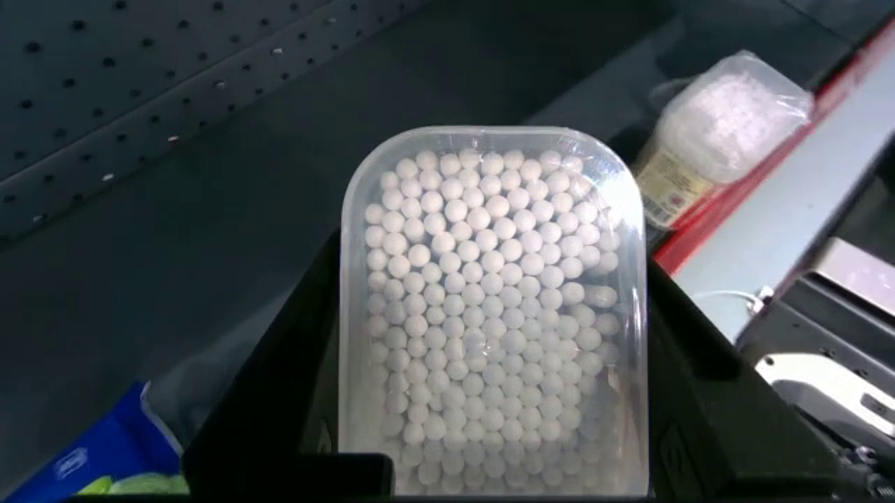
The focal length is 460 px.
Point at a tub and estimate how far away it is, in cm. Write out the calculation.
Position in the image: (720, 119)
Opposite edges: (677, 95), (745, 175)
Size in pixels = √((745 - 677)² + (175 - 95)²) = 105 px
True size ≈ 6.0 cm
Distance = focal length · true size / size in pixels = 460 · 6.0 / 105 = 26.3 cm
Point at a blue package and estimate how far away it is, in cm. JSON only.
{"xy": [98, 461], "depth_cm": 21.7}
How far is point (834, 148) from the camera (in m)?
0.516
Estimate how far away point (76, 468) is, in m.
0.214
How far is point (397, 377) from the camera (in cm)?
9.9
